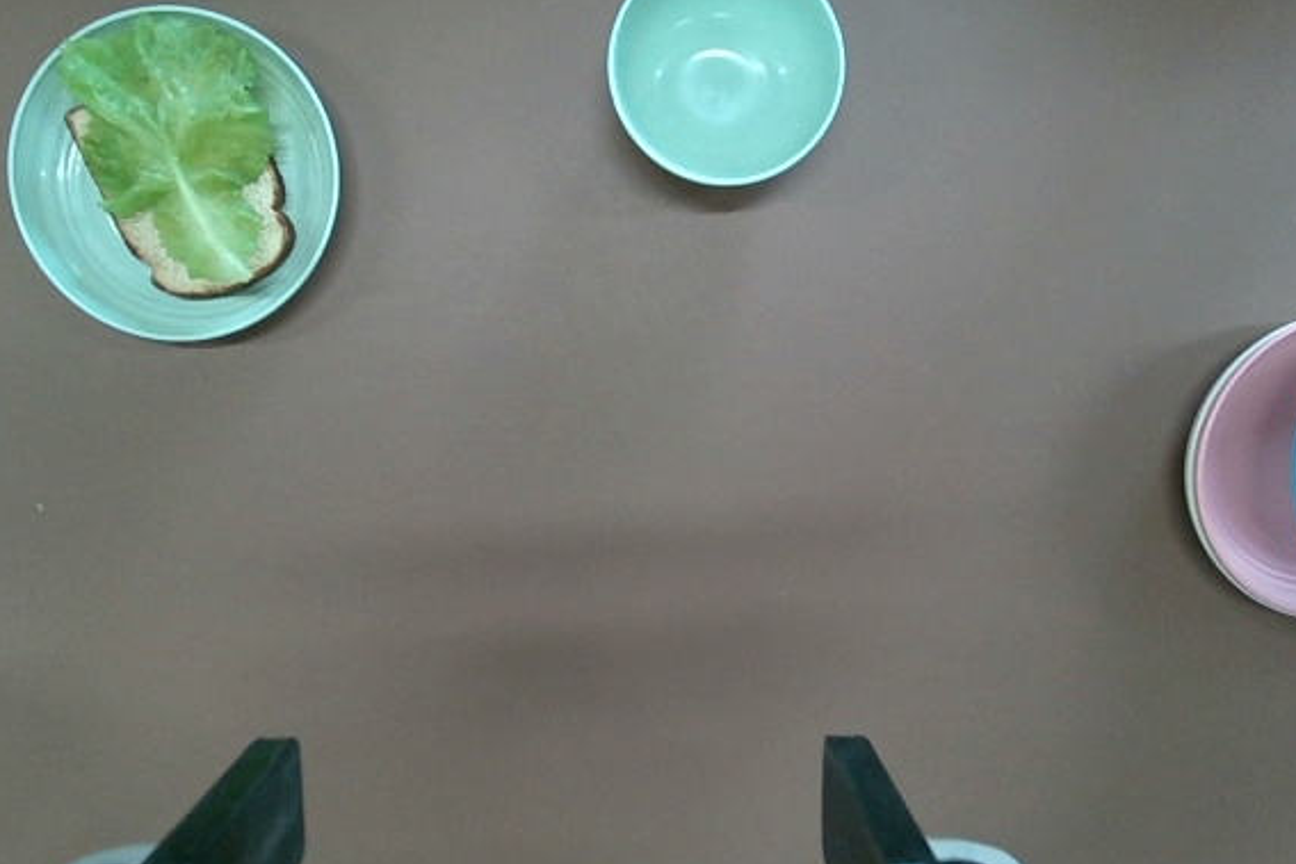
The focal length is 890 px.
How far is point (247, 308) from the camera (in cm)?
55.2
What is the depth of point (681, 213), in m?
0.559
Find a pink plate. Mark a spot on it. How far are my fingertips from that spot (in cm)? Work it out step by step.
Where the fingertips would meet: pixel (565, 756), depth ~ 16.4 cm
Pink plate: pixel (1244, 434), depth ~ 55.7 cm
Ahead = object depth - fingertip depth = 55.7 - 16.4 = 39.3 cm
Right of the fingertips ~ 40.7 cm
Down from the fingertips ~ -5.5 cm
Total distance = sqrt(ahead**2 + right**2 + down**2) = sqrt(39.3**2 + 40.7**2 + (-5.5)**2) = 56.8 cm
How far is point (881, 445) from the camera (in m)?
0.570
